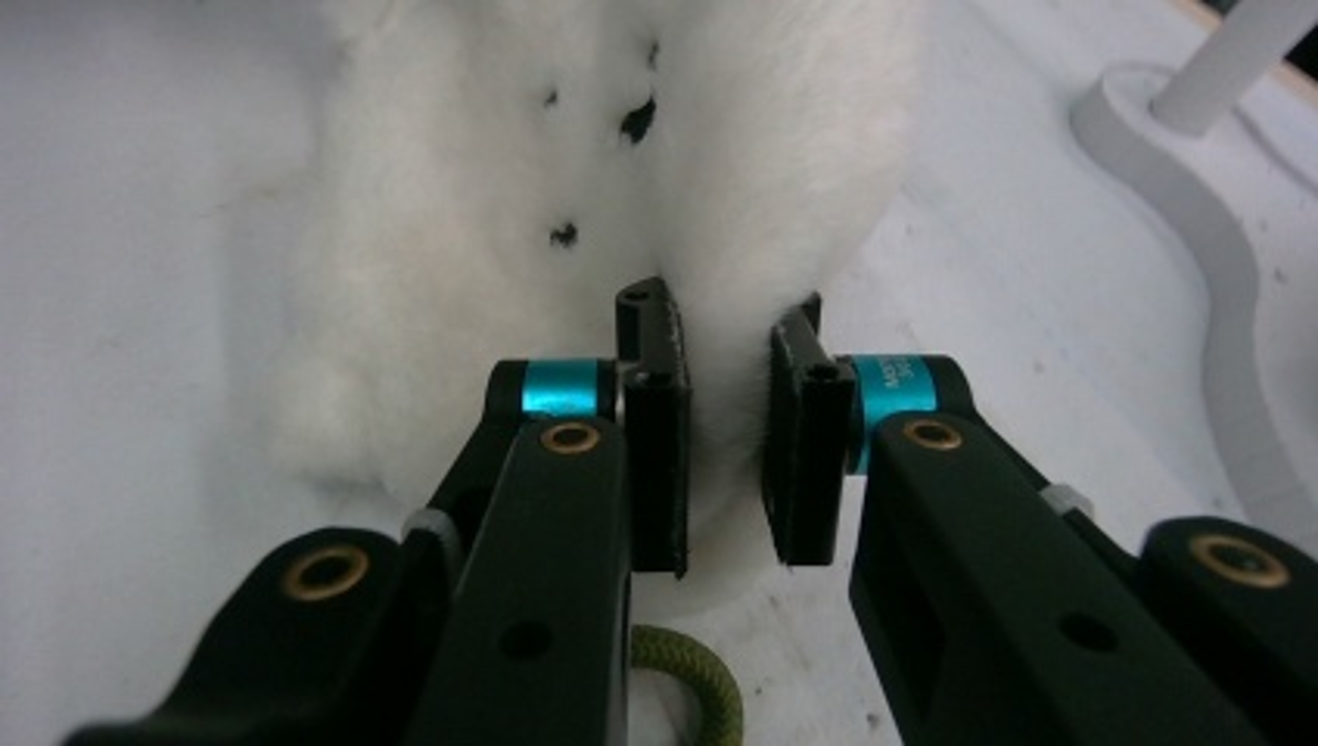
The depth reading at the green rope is 0.116 m.
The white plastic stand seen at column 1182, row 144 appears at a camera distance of 0.220 m.
